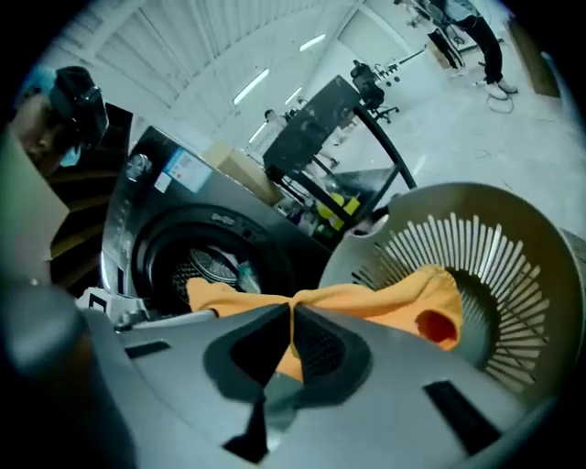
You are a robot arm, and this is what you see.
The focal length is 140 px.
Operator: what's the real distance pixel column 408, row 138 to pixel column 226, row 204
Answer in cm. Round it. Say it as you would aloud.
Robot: one hundred ninety-eight centimetres
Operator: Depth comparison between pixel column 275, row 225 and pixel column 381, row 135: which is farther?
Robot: pixel column 381, row 135
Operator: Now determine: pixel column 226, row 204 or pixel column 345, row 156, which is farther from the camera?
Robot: pixel column 345, row 156
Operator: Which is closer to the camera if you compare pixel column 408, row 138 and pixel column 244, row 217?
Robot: pixel column 244, row 217
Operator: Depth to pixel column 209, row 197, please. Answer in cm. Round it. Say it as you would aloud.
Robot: twenty-seven centimetres
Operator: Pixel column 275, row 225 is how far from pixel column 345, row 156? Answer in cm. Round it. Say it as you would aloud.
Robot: two hundred seventy-eight centimetres
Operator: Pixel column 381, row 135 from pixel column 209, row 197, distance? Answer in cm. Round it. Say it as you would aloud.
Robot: seventy-six centimetres
